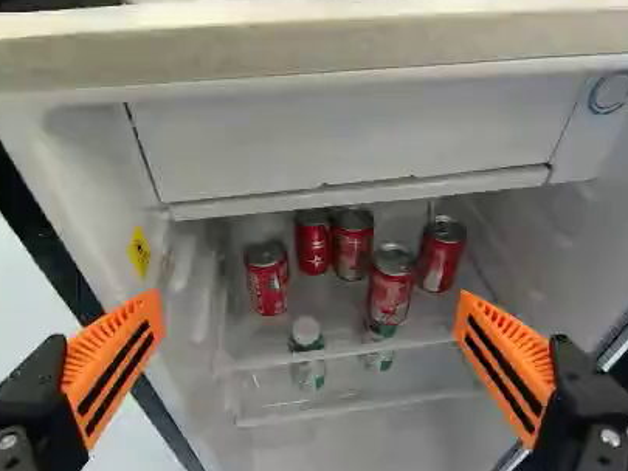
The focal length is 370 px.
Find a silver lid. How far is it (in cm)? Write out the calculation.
Position in the image: (394, 259)
Opposite edges: (374, 259), (413, 259)
Span in pixels = 413 - 374 = 39 px
Real span ~ 4.8 cm
Depth = focal length * real span / span in pixels = 370 * 4.8 / 39 = 45.5 cm
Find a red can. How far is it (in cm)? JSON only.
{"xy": [442, 244], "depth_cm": 48.0}
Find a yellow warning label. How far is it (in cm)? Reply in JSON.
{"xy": [138, 251], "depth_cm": 26.9}
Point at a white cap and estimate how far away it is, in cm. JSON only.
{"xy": [304, 326], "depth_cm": 51.6}
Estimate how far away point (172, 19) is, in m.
0.148
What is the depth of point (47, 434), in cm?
10.5
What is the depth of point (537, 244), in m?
0.422
